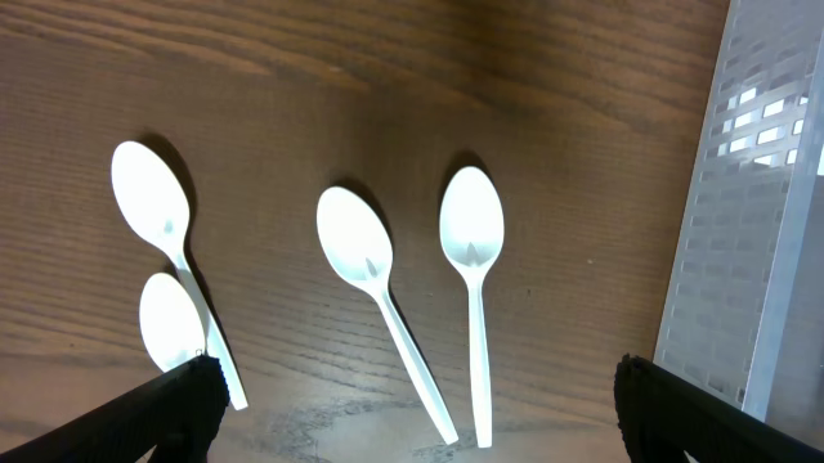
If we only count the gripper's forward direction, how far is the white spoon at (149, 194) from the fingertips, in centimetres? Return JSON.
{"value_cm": 15.3}
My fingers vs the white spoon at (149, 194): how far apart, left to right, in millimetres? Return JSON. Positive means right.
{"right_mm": -153}
